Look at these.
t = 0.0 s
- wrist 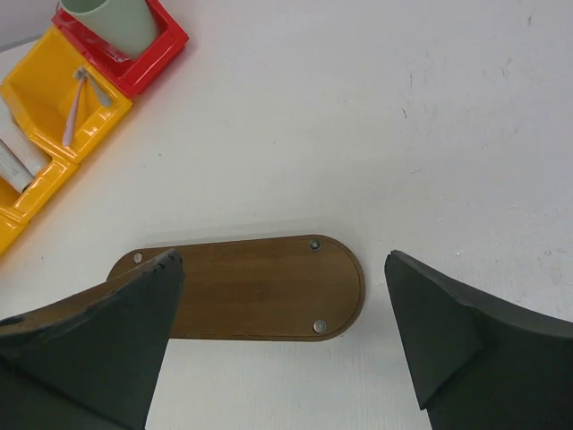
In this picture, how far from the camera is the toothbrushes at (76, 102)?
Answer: roughly 53.0 centimetres
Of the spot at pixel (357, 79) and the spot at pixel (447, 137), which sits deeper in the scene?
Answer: the spot at pixel (357, 79)
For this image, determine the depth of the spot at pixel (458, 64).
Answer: roughly 36.5 centimetres
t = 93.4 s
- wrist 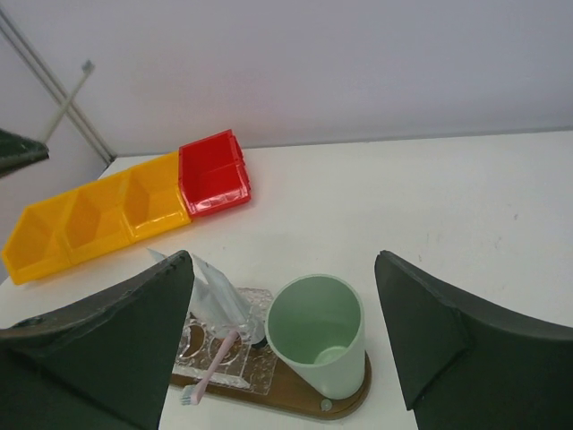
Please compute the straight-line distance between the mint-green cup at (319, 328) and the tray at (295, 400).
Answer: roughly 8.4 centimetres
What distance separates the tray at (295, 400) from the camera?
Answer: roughly 37.7 centimetres
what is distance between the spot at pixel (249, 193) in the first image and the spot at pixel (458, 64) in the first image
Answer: roughly 26.6 centimetres
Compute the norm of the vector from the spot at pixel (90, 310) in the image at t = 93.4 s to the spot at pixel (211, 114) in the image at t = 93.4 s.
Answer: roughly 78.1 centimetres
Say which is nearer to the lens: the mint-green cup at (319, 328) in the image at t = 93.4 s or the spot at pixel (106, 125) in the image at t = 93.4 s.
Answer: the mint-green cup at (319, 328) in the image at t = 93.4 s
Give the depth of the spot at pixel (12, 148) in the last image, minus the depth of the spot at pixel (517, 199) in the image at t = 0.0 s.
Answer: 7.7 centimetres
